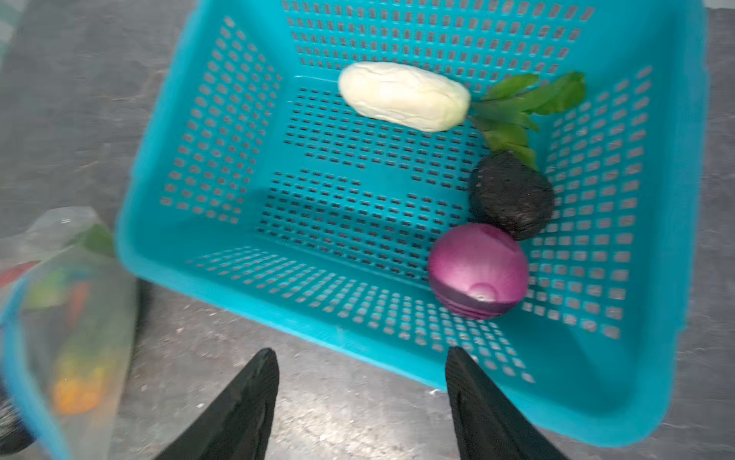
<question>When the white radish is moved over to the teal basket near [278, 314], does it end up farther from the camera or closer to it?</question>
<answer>closer</answer>
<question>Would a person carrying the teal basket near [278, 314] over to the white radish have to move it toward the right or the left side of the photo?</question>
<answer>right</answer>
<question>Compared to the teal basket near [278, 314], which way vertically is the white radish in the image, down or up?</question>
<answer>up</answer>
